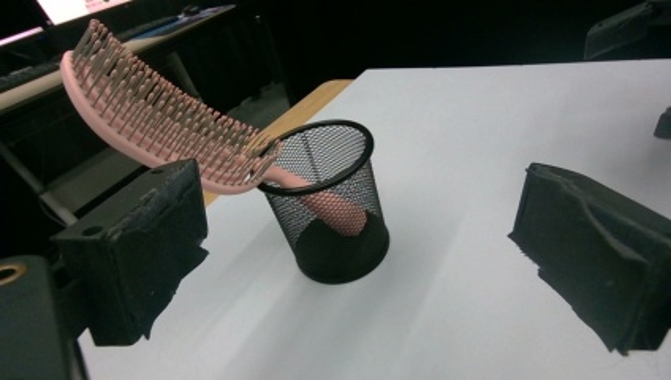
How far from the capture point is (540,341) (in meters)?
0.202

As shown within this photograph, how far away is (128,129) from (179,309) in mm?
186

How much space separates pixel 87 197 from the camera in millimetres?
1438

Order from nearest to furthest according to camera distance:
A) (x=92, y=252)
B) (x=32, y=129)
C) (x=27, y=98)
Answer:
1. (x=92, y=252)
2. (x=27, y=98)
3. (x=32, y=129)

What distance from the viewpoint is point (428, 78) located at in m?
0.533

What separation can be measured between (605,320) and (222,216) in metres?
0.364

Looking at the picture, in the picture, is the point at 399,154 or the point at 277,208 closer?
the point at 277,208

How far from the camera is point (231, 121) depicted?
0.217 m

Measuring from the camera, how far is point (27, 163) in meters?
1.303

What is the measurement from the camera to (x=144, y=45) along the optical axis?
1057 millimetres

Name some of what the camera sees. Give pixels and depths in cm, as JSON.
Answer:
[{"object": "hairbrush", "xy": [149, 117], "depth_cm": 17.7}, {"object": "cup", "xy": [331, 206], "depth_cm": 22.5}]

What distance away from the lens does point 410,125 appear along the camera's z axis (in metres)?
0.432

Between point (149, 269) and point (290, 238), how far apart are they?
0.191 meters

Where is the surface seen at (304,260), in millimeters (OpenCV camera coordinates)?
(-24, 55, 270)

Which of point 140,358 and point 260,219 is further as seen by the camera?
point 260,219

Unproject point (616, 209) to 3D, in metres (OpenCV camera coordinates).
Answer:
(0.055, 0.004, 0.067)

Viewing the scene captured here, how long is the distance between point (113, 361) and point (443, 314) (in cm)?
25.5

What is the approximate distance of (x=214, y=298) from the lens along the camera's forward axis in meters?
0.291
